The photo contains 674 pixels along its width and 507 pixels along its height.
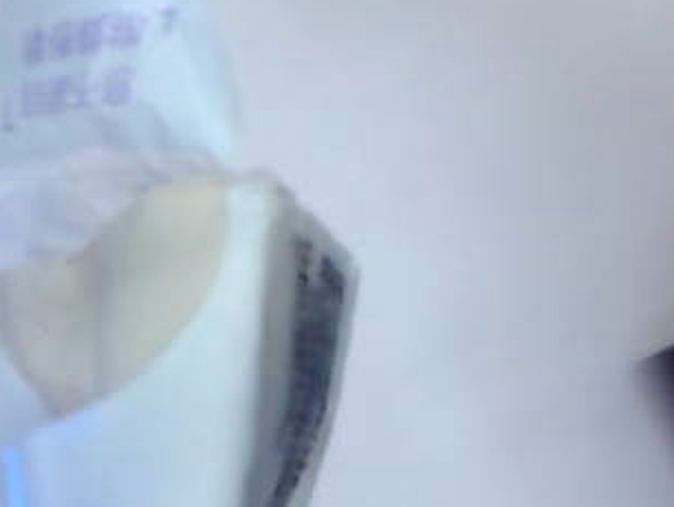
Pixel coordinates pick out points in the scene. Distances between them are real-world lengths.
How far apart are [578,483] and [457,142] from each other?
0.381 feet

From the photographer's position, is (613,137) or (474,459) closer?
(474,459)

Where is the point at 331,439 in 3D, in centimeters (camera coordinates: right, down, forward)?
(-0.2, 5.8, 31.2)

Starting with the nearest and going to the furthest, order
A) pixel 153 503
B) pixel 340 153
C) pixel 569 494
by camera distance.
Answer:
pixel 153 503, pixel 569 494, pixel 340 153

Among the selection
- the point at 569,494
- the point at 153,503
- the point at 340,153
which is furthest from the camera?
the point at 340,153

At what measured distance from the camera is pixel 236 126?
0.339 metres

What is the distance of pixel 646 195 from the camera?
0.342 meters

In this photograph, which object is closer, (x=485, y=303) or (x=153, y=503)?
(x=153, y=503)

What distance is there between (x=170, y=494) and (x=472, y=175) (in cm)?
25.8

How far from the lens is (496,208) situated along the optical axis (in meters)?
0.338

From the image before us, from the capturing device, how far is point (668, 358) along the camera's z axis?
1.007ft

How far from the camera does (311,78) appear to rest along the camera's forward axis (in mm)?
346

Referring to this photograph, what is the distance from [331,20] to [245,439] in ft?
0.896

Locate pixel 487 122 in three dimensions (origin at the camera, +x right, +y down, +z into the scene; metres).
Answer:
(0.051, -0.045, 0.346)

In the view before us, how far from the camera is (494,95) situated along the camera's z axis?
1.145ft

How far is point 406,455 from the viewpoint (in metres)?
0.313

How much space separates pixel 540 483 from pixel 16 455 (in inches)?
9.37

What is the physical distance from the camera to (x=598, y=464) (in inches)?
12.46

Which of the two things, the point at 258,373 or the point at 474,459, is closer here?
the point at 258,373

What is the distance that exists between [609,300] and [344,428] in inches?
3.74

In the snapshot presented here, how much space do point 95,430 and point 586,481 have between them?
0.802ft

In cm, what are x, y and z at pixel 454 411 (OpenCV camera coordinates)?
(3.6, 4.9, 31.8)

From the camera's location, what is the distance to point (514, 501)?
1.023ft
